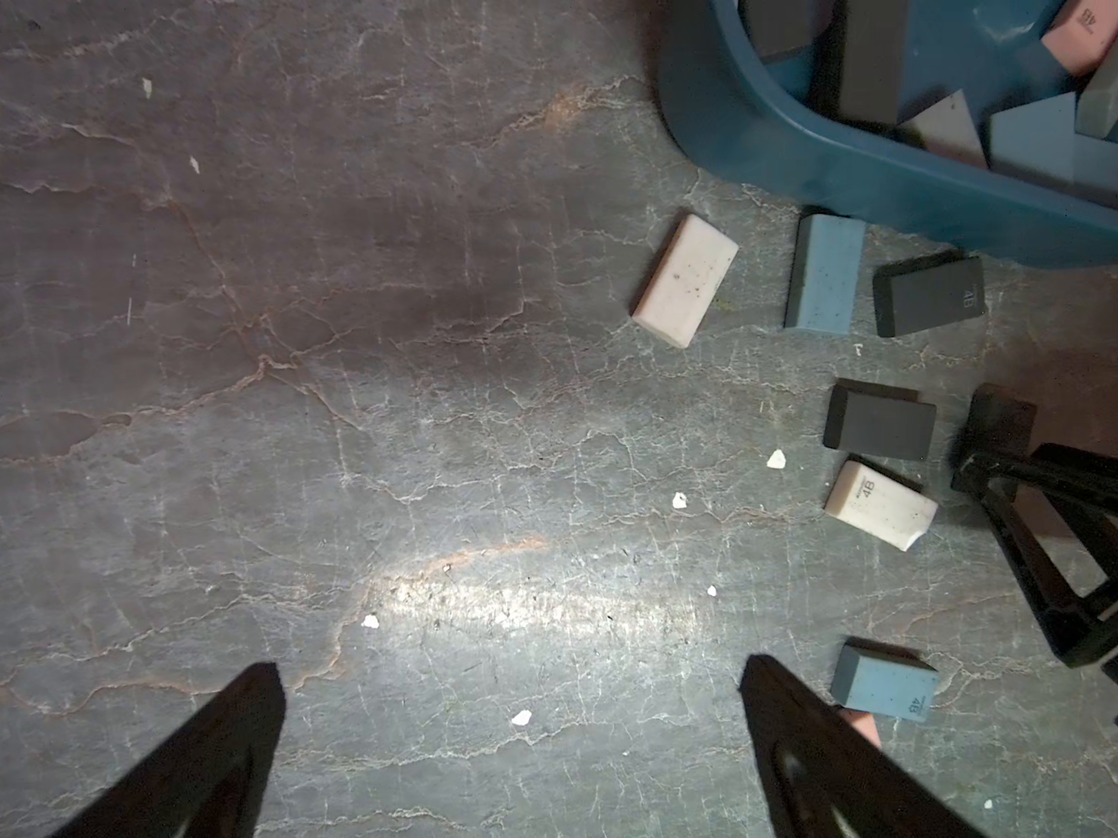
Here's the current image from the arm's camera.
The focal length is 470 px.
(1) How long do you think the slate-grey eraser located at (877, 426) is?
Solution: 4.8cm.
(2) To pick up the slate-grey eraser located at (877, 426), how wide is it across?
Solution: 2.5cm.
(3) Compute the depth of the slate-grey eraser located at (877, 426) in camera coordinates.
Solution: 20.7cm.
